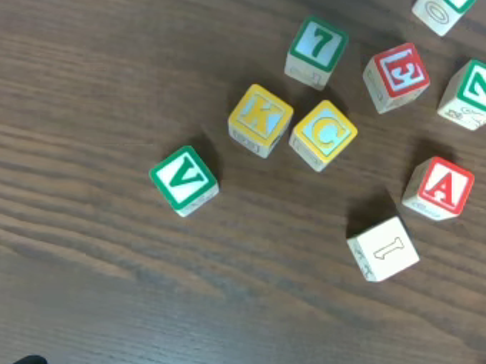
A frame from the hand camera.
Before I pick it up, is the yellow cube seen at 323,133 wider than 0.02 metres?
Yep
